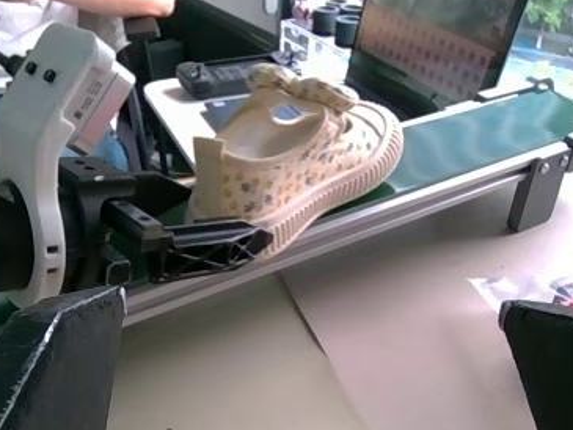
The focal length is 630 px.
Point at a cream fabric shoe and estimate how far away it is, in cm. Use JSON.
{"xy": [273, 173], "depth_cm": 31.9}
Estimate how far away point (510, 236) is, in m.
0.488
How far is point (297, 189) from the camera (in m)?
0.336
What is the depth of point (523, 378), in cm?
9.7
